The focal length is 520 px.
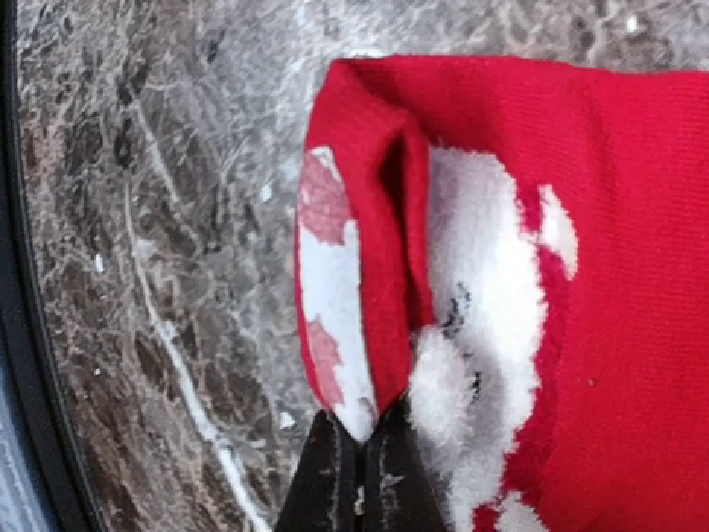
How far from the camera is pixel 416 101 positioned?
7.5 cm

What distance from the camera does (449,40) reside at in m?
0.079

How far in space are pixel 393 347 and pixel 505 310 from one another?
0.017m

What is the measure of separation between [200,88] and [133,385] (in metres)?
0.081

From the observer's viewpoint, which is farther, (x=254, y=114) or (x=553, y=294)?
(x=254, y=114)

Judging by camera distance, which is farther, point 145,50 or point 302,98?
point 145,50

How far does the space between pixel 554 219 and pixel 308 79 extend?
5.3 cm

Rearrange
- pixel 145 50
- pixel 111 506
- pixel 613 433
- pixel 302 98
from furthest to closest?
pixel 111 506, pixel 145 50, pixel 302 98, pixel 613 433

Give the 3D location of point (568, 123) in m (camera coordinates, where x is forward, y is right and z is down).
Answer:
(0.064, 0.029, -0.019)

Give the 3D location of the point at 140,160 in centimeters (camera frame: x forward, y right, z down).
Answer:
(12.0, -5.3, -2.6)

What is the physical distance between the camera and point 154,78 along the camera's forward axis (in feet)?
0.375

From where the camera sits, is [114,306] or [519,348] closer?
[519,348]

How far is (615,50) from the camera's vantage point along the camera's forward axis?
6.7cm

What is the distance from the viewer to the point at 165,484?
133mm

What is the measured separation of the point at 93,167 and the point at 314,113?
0.285ft

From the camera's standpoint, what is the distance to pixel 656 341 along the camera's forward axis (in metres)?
0.061

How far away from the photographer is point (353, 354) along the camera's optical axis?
73mm

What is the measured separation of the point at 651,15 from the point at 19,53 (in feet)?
0.629

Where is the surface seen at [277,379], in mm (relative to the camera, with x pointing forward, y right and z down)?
(106, -16, 24)

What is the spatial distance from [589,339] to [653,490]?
2.5 cm

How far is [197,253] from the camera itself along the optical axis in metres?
0.113

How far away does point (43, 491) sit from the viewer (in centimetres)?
18.1

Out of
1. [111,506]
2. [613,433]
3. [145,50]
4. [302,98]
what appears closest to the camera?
[613,433]
